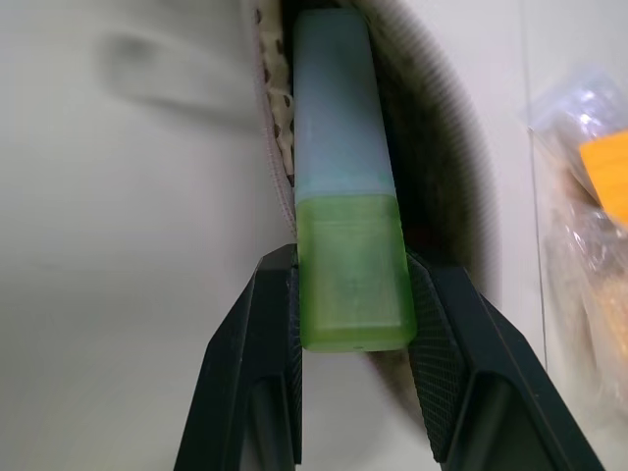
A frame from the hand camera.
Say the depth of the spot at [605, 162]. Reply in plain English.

Estimated at 293 mm.

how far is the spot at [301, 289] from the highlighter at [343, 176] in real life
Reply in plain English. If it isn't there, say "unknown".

About 29 mm.

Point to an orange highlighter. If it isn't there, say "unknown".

unknown

